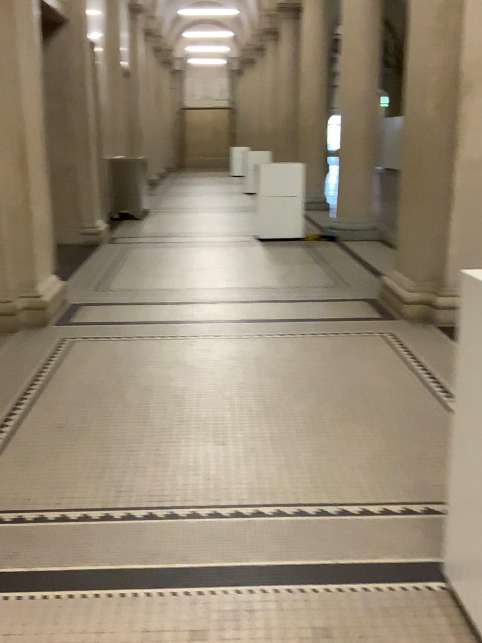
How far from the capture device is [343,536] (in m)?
2.69

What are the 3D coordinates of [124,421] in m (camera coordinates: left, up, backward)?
(0.58, -0.50, -3.80)

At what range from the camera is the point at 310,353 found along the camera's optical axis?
486 centimetres

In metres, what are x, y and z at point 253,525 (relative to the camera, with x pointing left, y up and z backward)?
(-0.05, -0.74, -2.77)

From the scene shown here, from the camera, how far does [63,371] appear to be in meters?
4.58

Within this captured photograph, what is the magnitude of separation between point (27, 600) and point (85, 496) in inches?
27.5

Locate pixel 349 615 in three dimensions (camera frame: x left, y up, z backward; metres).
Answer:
(-0.32, -0.87, -2.25)

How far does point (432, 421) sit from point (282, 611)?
1.75 meters

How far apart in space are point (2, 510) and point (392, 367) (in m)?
2.52

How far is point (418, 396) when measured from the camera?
4.12 metres

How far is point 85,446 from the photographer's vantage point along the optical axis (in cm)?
349

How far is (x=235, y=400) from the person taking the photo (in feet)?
13.4

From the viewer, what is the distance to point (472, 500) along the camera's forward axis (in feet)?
7.08

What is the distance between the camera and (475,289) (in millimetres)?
2092

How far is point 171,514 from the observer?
285 cm
